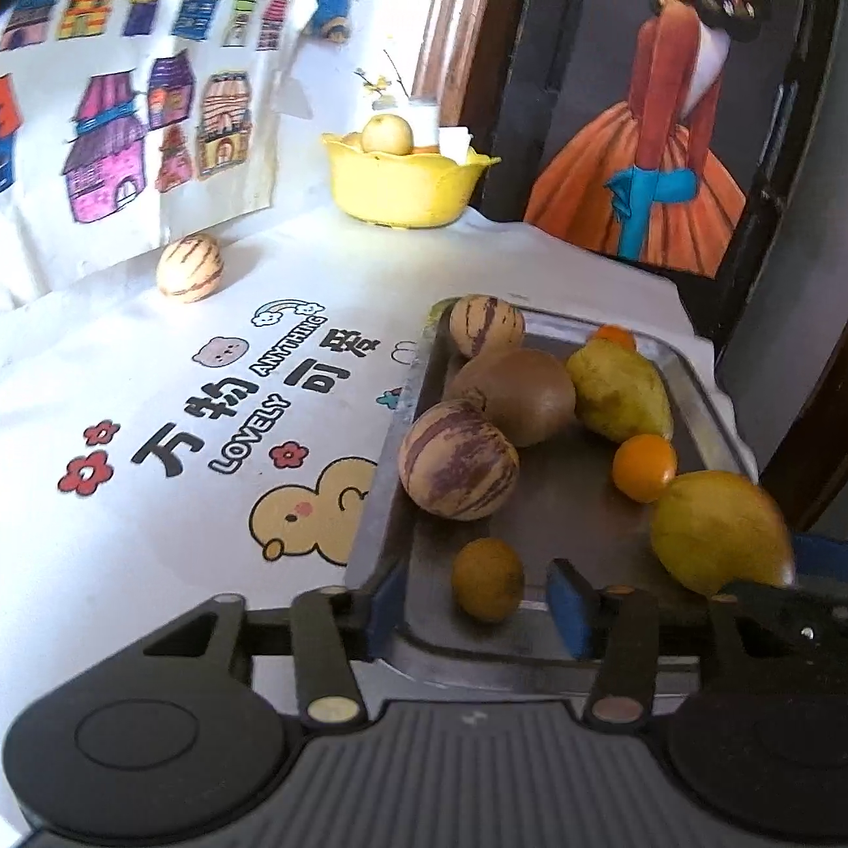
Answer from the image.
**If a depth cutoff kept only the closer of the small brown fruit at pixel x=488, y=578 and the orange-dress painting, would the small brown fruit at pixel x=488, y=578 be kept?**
yes

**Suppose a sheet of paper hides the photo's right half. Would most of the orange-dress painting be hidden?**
yes

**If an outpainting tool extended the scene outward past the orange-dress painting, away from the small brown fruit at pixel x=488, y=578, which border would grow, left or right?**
right

